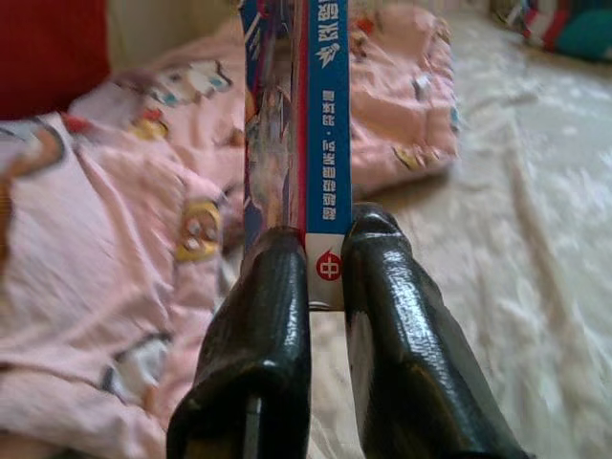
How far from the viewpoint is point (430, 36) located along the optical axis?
32.40 inches

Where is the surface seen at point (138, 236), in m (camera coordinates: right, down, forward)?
(-0.173, 0.011, 0.403)

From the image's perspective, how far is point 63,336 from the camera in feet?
1.071

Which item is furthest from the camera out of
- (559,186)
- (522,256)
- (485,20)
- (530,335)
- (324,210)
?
(485,20)

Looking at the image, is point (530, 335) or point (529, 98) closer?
point (530, 335)

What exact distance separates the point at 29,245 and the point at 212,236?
16.6cm

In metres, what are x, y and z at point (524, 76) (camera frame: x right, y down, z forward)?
(0.472, -0.320, 0.802)

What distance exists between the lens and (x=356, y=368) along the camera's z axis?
72 mm

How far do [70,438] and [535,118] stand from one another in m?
0.802

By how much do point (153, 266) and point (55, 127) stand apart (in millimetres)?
204

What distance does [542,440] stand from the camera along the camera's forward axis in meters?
0.311

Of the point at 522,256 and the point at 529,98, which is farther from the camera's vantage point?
the point at 529,98

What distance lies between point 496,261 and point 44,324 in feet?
1.540

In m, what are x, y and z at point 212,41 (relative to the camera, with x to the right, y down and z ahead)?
(-0.215, -0.444, 0.913)

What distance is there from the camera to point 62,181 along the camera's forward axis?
1.307 feet

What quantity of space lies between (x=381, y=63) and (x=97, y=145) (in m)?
0.602

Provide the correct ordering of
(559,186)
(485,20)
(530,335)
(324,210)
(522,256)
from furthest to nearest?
(485,20) → (559,186) → (522,256) → (530,335) → (324,210)

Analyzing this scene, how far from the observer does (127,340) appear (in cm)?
34.6

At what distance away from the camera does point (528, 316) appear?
394 mm

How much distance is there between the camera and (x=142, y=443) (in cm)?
30.4

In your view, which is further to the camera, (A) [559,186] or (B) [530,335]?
(A) [559,186]

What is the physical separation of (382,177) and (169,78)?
512 mm

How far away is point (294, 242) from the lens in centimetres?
8.2
